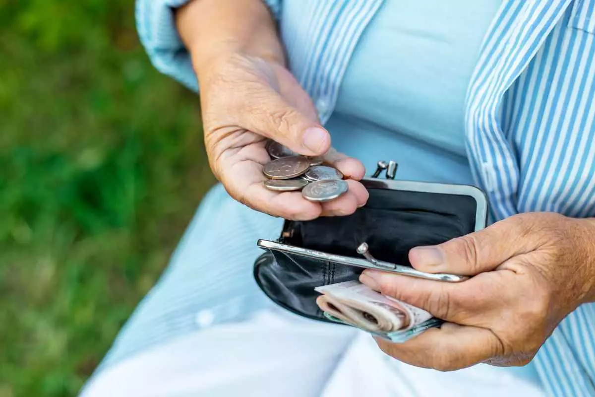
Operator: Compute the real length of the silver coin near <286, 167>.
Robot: roughly 2.4 centimeters
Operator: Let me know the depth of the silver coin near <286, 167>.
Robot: roughly 46.9 centimeters
